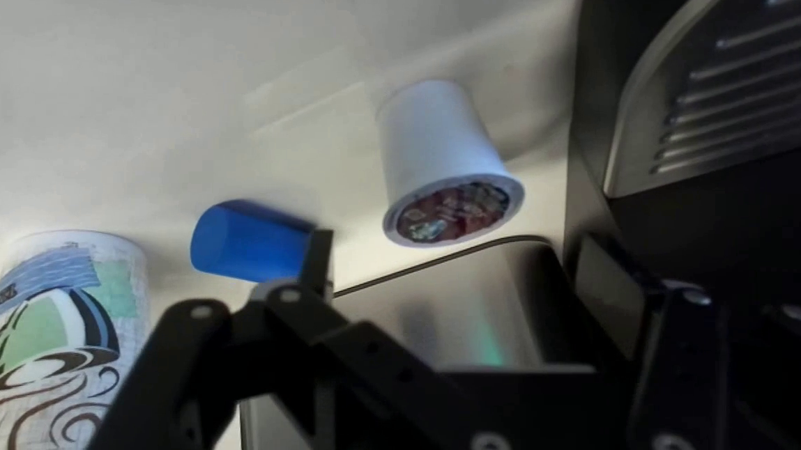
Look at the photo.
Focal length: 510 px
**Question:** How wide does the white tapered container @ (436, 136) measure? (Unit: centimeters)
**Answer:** 3.8cm

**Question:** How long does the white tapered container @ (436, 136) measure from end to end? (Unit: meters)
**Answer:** 0.060m

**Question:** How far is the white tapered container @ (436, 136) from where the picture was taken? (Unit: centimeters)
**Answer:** 16.2cm

